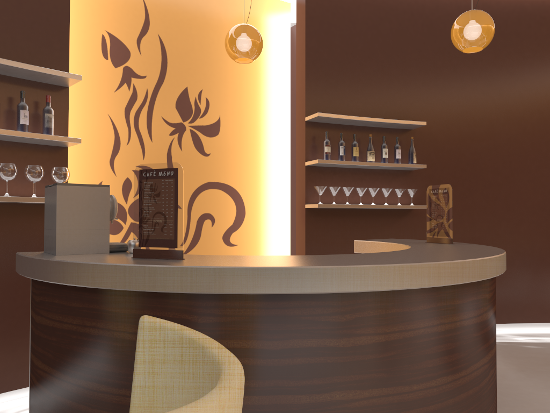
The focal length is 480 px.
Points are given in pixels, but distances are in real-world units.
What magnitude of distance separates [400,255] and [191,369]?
1.42 m

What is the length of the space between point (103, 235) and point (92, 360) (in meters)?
0.65

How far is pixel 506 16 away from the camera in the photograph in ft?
17.8

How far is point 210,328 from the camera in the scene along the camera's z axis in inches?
70.3

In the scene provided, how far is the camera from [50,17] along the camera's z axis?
3.45 meters

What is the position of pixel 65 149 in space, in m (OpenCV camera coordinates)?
(-1.55, -0.42, 3.51)

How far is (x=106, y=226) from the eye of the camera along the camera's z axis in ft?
7.76

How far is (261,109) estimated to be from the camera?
535 centimetres

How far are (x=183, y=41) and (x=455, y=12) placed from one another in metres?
3.04

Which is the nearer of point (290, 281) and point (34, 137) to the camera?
point (290, 281)

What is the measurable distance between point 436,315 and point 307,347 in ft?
1.95

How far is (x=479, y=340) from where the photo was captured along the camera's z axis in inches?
87.4

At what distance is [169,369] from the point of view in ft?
3.87

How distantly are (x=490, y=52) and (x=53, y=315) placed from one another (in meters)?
5.23

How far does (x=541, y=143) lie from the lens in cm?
541

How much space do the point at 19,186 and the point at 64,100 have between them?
2.35ft

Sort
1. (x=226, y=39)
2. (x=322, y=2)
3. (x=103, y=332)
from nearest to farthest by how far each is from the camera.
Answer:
1. (x=103, y=332)
2. (x=226, y=39)
3. (x=322, y=2)

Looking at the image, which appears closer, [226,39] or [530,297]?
[226,39]

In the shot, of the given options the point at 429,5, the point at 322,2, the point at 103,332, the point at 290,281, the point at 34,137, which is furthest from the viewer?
the point at 429,5

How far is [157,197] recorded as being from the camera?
2.07m

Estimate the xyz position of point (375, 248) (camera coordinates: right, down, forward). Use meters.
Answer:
(0.76, 0.32, 3.62)

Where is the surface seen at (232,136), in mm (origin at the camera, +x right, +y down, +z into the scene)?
(-462, -752, 5148)
